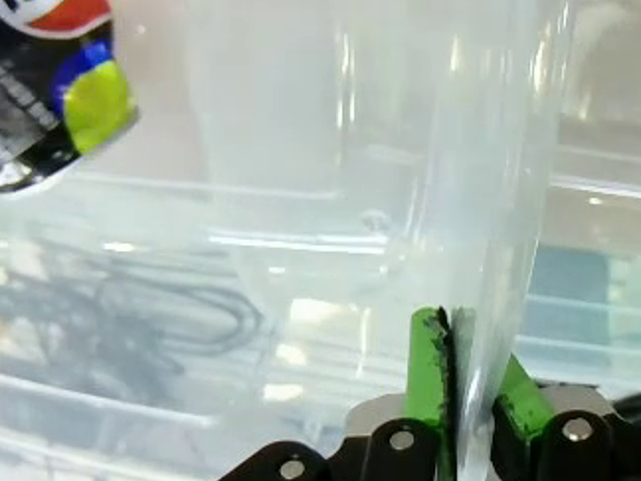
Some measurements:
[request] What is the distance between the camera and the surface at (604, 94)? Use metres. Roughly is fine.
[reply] About 0.30 metres.
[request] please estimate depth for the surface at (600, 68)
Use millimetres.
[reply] Estimated at 292 millimetres.
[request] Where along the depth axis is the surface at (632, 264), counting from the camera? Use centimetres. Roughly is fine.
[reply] Depth: 36 centimetres.
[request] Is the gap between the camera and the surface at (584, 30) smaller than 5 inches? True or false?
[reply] False.
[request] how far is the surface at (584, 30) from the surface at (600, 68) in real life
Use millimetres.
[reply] Approximately 20 millimetres.
